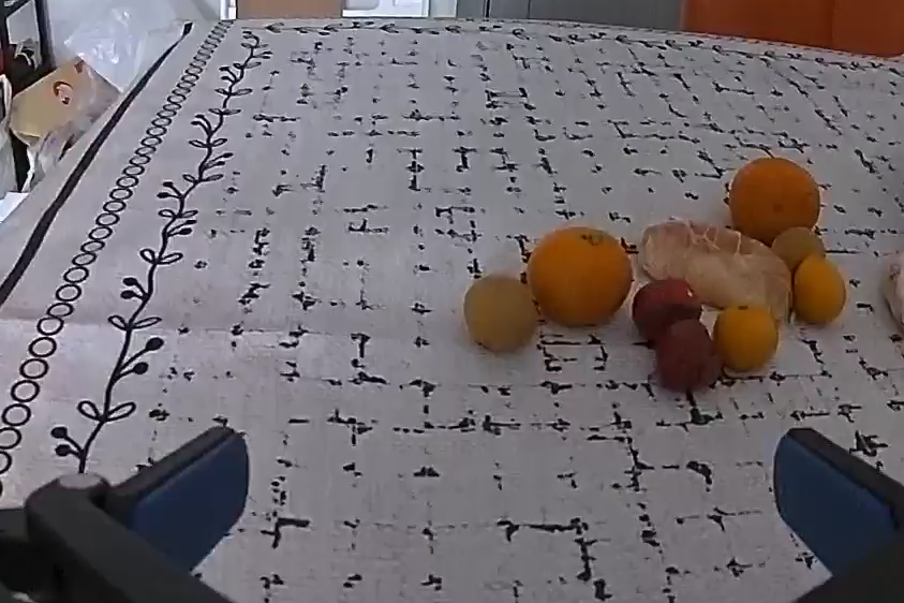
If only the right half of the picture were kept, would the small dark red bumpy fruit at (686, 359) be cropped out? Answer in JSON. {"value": "no"}
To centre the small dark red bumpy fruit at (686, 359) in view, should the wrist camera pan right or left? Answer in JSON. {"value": "right"}
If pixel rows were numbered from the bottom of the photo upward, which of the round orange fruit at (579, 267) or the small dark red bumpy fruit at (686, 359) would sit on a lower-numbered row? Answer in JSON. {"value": "the small dark red bumpy fruit"}
